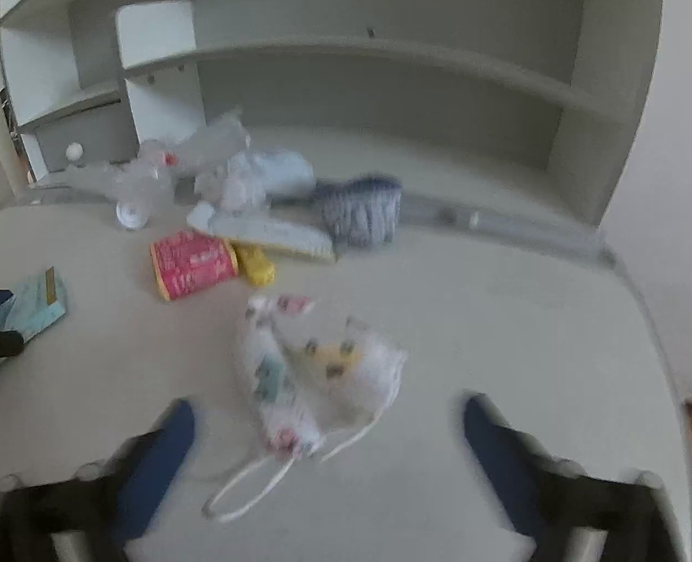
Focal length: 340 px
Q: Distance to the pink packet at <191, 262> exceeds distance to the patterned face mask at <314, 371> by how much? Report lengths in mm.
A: approximately 50 millimeters
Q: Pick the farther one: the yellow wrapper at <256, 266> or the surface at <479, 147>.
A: the surface at <479, 147>
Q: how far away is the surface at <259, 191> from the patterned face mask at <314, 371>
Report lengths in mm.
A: approximately 141 millimeters
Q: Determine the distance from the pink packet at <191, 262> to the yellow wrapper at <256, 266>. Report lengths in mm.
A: approximately 40 millimeters
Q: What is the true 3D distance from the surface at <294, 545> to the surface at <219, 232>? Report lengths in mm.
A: approximately 178 millimeters
